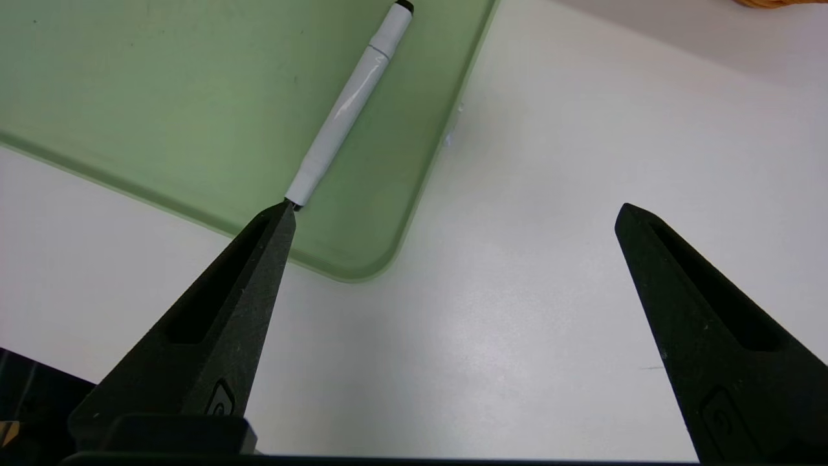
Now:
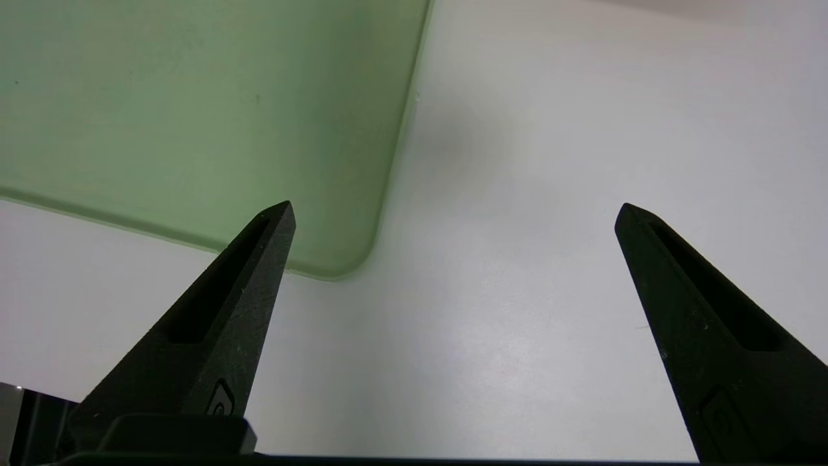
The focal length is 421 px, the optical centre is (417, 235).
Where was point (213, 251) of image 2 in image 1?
[228, 235]
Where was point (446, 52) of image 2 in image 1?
[498, 62]
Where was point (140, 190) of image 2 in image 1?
[155, 160]
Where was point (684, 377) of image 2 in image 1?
on the gripper
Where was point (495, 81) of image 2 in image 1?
[544, 100]
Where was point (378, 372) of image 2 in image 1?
[384, 380]
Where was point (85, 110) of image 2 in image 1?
[105, 67]
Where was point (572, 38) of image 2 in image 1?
[627, 67]
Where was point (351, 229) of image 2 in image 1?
[376, 231]
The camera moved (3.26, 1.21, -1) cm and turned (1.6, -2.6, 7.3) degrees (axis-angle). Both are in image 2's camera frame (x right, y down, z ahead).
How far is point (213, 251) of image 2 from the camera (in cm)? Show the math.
Match in image 1: (228, 235)
Lens distortion: small
Corrected for the turn = (228, 235) rotated by (-1.6, 2.6, -7.3) degrees = (252, 269)
Parallax in x = 252 - 213 = 39 px
Pixels from centre = 252 - 417 = -165 px
Depth = (focal length * move right - pixels from centre * move ahead) / parallax = (421 * 3.26 - (-165) * (-1)) / 39 = (1372.46 - 165) / 39 = 1207.46 / 39 = 31.0 cm
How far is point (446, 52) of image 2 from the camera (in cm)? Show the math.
Match in image 1: (498, 62)
Lens distortion: small
Corrected for the turn = (498, 62) rotated by (-1.6, 2.6, -7.3) degrees = (495, 64)
Parallax in x = 495 - 446 = 49 px
Pixels from centre = 495 - 417 = 78 px
Depth = (focal length * move right - pixels from centre * move ahead) / parallax = (421 * 3.26 - 78 * (-1)) / 49 = (1372.46 - (-78)) / 49 = 1450.46 / 49 = 29.6 cm
